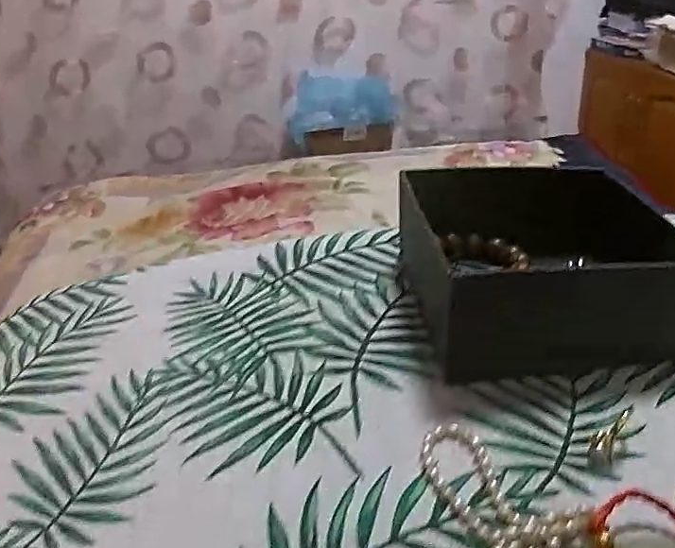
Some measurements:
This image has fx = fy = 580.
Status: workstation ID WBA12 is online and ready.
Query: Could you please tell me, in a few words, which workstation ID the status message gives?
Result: WBA12
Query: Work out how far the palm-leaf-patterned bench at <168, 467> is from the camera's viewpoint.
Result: 22.2 centimetres
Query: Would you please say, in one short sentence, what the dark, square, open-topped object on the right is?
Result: It is an open dark box.
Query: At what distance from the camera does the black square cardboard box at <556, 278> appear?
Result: 22.1 centimetres
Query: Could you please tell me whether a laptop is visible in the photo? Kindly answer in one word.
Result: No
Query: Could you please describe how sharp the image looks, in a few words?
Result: Soft and somewhat blurry
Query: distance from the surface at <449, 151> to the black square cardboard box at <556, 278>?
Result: 126.8 centimetres
